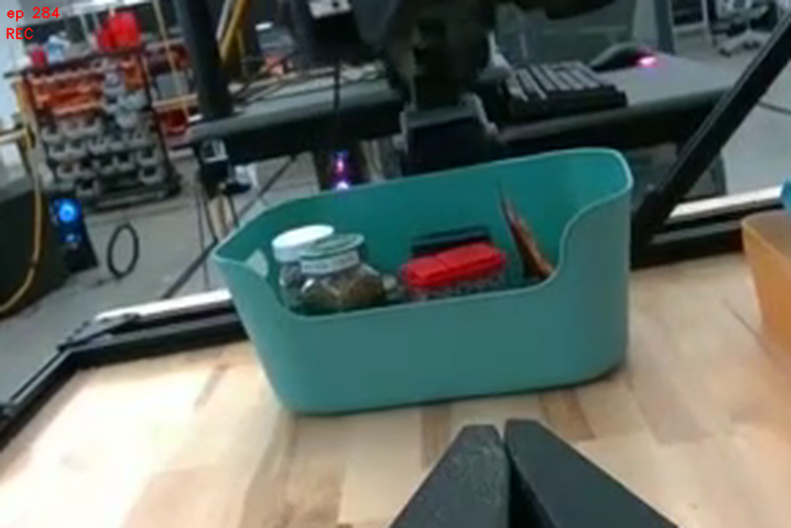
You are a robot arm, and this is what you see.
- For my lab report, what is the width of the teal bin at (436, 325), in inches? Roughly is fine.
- 10 inches
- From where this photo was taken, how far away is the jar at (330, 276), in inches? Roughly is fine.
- 23 inches
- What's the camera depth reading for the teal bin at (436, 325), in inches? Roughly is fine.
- 21 inches
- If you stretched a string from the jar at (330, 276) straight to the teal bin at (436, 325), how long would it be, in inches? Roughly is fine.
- 3 inches
